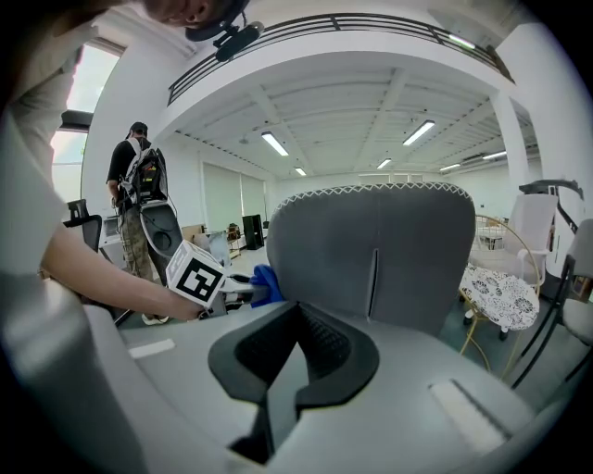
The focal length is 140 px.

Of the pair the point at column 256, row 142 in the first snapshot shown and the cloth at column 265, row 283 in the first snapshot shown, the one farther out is the point at column 256, row 142 in the first snapshot shown.
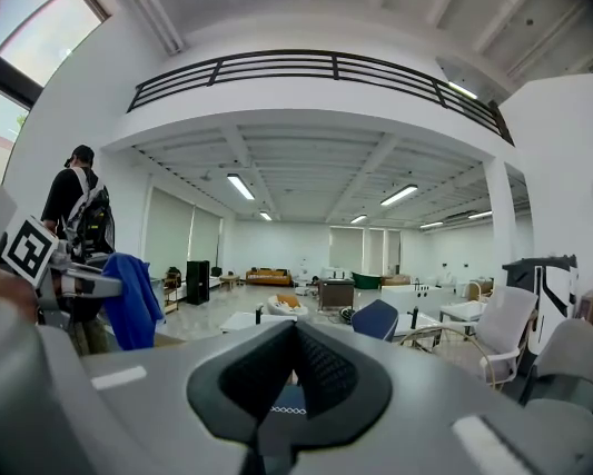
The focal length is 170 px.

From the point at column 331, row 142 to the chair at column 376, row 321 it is 2.18 m.
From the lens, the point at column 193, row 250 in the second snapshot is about 4.48 m away.
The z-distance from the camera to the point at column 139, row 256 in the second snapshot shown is 2.53 m.
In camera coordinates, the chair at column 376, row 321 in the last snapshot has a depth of 0.89 m.
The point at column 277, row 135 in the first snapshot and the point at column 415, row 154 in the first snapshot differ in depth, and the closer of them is the point at column 277, row 135 in the first snapshot.
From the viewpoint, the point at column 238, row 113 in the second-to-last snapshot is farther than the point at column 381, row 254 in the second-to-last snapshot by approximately 1.74 m.
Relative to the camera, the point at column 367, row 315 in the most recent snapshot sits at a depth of 1.01 m.
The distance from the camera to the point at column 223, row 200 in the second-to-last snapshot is 3.80 m.
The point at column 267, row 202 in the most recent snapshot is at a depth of 4.61 m.
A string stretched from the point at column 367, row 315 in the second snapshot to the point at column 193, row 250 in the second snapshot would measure 4.91 m.
